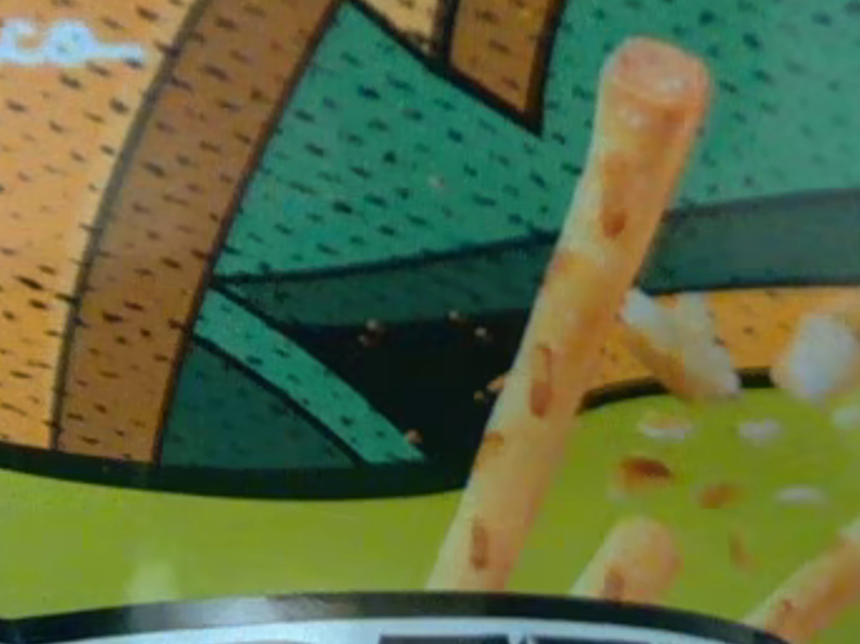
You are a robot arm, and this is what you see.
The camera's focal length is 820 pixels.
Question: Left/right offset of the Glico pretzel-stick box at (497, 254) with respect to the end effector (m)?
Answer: 0.004 m right

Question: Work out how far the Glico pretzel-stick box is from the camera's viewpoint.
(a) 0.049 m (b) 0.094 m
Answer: (a)

